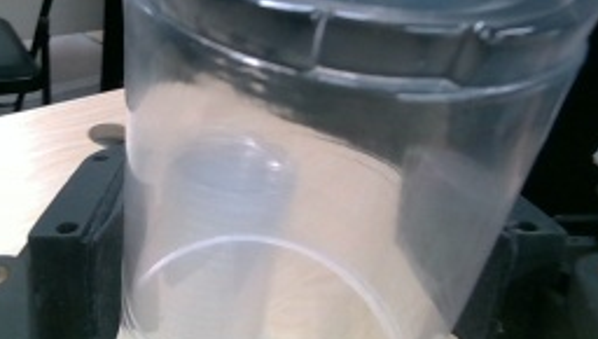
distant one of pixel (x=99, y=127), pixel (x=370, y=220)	Pixel (x=99, y=127).
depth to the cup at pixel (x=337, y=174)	5.9cm.
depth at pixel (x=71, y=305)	7.0cm.
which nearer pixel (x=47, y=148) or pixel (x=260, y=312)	Pixel (x=260, y=312).
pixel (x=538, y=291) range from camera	8.1cm.
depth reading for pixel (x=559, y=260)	8.0cm.
